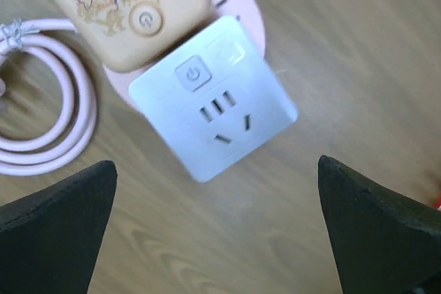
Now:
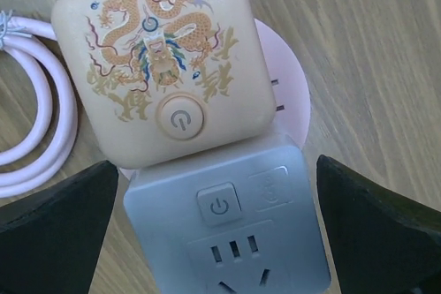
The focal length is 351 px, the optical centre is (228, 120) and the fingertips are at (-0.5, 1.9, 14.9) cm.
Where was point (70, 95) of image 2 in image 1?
[83, 73]
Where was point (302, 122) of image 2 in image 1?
[256, 22]
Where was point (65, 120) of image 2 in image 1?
[84, 91]
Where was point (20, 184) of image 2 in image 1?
[61, 157]
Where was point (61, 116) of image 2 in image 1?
[81, 90]
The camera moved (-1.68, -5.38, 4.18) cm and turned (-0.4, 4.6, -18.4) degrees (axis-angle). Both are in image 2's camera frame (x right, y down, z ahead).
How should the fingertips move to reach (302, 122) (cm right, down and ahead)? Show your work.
Same point in image 1: (256, 22)
Lens distortion: small
Corrected for the turn = (256, 22) rotated by (0.4, -4.6, 18.4) degrees = (258, 29)
Disparity in y = 29 - 122 = -93 px
Pixels from centre = 29 - 120 = -91 px
Depth = (focal length * move down - pixels from centre * move ahead) / disparity = (351 * (-5.38) - (-91) * 4.18) / (-93) = (-1888.38 - (-380.38)) / (-93) = -1508 / (-93) = 16.2 cm
Right of the camera = (x - centre x) * depth / focal length = (302 - 228) * 16.2 / 351 = 3.4 cm
Down from the camera = (y - centre y) * depth / focal length = (122 - 120) * 16.2 / 351 = 0.1 cm
From the fingertips = (right, down, depth) - fingertips = (3.4, 0.1, 16.2) - (-0.5, 1.9, 14.9) = (3.9, -1.8, 1.3) cm
Between the fingers? no
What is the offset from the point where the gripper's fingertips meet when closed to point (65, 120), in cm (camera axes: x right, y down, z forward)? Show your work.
Same point in image 1: (84, 91)
Lens distortion: small
Corrected for the turn = (84, 91) rotated by (0.4, -4.6, 18.4) degrees = (68, 37)
Disparity in y = 37 - 120 = -83 px
Pixels from centre = 37 - 120 = -83 px
Depth = (focal length * move down - pixels from centre * move ahead) / disparity = (351 * (-5.38) - (-83) * 4.18) / (-83) = (-1888.38 - (-346.94)) / (-83) = -1541.44 / (-83) = 18.6 cm
Right of the camera = (x - centre x) * depth / focal length = (65 - 228) * 18.6 / 351 = -8.6 cm
Down from the camera = (y - centre y) * depth / focal length = (120 - 120) * 18.6 / 351 = 0.0 cm
From the fingertips = (right, down, depth) - fingertips = (-8.6, 0.0, 18.6) - (-0.5, 1.9, 14.9) = (-8.1, -1.9, 3.7) cm
Between the fingers? no
